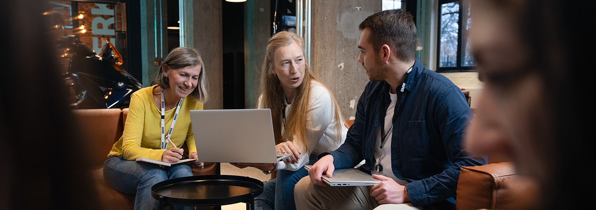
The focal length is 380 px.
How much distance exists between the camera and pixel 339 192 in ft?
5.70

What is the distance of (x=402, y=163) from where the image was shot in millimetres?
1584

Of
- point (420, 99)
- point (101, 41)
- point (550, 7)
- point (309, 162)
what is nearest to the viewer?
point (550, 7)

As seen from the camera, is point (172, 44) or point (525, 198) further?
point (172, 44)

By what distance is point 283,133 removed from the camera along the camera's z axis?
2.25 m

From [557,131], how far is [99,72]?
28cm

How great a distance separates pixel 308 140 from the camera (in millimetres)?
2072

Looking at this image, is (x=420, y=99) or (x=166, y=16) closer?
(x=420, y=99)

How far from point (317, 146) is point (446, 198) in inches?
36.0

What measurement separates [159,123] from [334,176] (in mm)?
1245

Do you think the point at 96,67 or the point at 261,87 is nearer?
the point at 96,67

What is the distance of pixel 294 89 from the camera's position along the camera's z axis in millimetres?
2281

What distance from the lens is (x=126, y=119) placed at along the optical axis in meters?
2.24

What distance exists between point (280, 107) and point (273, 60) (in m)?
0.28

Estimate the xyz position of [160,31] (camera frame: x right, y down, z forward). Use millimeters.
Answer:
(-2024, -1072, 5609)

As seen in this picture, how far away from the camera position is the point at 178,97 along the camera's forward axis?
2400 millimetres

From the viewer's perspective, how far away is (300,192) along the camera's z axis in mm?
1806

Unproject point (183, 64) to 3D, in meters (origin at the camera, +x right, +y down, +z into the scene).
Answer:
(-0.70, -0.25, 2.33)

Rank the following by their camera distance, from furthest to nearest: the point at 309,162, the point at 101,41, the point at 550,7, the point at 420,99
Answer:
the point at 101,41, the point at 309,162, the point at 420,99, the point at 550,7

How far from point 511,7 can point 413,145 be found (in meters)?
1.37

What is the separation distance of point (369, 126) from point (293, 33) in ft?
2.78

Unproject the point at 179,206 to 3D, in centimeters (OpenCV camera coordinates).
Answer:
(-62, 53, 199)

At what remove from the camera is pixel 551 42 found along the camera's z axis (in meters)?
0.21
